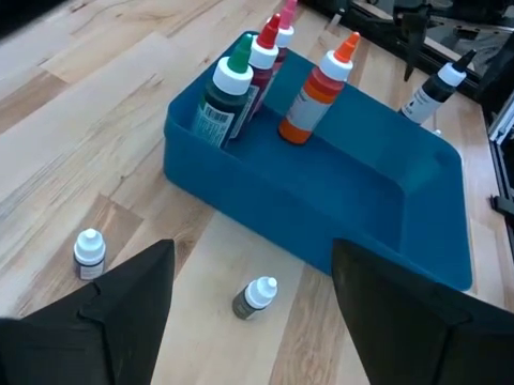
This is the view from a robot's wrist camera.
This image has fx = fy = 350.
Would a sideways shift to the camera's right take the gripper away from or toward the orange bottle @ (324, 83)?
toward
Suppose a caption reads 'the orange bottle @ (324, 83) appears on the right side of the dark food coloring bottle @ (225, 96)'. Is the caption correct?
yes
